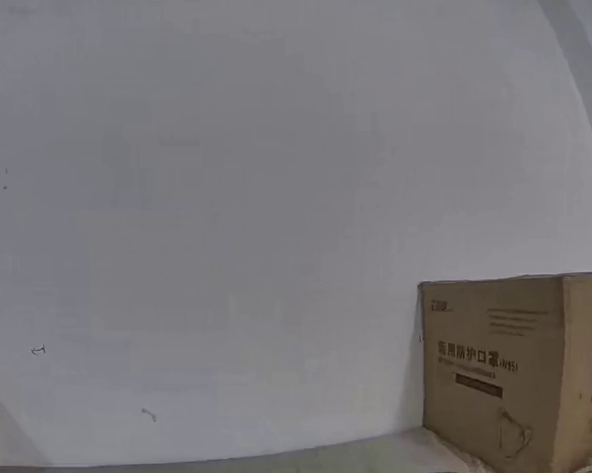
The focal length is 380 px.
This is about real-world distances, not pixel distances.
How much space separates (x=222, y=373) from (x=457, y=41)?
1648 millimetres

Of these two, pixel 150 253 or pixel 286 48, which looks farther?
pixel 286 48

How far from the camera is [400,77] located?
1.40 m

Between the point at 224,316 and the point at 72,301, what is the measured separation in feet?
1.53

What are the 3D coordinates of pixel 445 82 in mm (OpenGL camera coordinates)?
(630, 625, -1455)

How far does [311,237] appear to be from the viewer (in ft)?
3.98

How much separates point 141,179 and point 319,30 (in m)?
0.87

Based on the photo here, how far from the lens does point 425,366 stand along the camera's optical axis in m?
1.24

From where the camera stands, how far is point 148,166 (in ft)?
3.67

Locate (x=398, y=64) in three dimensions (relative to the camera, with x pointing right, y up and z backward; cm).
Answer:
(42.5, 66.7, -141.0)

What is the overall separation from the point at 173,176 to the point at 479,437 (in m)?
1.18

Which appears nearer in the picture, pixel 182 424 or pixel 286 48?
pixel 182 424

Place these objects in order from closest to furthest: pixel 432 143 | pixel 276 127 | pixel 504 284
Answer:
pixel 504 284 → pixel 276 127 → pixel 432 143

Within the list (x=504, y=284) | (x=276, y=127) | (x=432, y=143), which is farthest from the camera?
(x=432, y=143)

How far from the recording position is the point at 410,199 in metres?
1.33

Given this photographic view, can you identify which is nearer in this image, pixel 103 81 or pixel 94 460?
pixel 94 460

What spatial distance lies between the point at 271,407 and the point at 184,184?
2.420 ft

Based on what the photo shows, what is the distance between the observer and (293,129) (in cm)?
125.8

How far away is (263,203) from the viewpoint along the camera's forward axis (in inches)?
46.88

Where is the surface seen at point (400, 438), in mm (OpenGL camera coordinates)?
(371, -621, -1106)

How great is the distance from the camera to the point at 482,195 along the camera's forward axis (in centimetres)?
142.3

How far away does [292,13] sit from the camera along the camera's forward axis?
133.8 cm

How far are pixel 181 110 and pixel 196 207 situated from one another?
33.4 cm
